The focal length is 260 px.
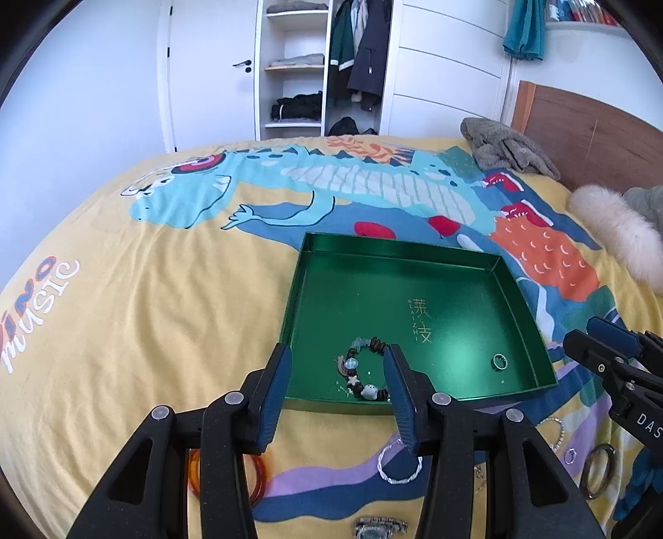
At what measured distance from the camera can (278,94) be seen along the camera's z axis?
136.4 cm

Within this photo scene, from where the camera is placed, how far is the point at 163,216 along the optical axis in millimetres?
414

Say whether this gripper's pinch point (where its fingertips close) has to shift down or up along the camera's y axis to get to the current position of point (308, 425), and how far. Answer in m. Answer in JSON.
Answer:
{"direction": "down", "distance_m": 0.089}

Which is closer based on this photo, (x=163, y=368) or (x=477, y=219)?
(x=163, y=368)

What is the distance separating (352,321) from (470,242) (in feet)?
0.832

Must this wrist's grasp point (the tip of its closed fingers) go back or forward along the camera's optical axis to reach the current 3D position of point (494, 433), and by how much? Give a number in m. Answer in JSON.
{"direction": "back", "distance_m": 0.071}

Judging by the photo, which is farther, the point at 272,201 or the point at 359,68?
the point at 359,68

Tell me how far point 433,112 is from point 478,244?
1.207m

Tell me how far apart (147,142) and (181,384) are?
2.349m

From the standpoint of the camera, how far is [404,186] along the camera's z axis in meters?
0.544

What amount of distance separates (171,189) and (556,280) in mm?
857

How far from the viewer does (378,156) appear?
0.720 metres

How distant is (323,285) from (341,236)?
7.2 cm

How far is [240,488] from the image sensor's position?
4.2 centimetres

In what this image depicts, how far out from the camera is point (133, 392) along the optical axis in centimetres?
18.5

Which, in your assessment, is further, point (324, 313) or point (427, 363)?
point (324, 313)

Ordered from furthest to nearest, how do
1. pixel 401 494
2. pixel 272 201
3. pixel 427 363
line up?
pixel 272 201 > pixel 427 363 > pixel 401 494

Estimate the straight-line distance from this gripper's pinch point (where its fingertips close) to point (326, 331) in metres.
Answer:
0.137

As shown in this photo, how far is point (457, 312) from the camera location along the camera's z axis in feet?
0.969

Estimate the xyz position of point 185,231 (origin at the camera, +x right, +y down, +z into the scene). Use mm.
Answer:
(-263, -89, 380)

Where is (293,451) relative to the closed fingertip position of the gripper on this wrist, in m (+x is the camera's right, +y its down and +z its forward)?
(-0.036, 0.107, 0.048)

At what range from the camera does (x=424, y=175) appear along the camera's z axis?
24.52 inches

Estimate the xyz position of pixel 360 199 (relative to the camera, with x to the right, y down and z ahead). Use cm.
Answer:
(4.6, -16.1, 47.6)

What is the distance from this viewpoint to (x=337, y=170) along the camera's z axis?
595 millimetres

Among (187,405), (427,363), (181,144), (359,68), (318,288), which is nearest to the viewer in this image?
(187,405)

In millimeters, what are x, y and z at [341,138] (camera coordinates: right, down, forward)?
(18, -578, 912)

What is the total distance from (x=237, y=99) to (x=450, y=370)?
86.87 inches
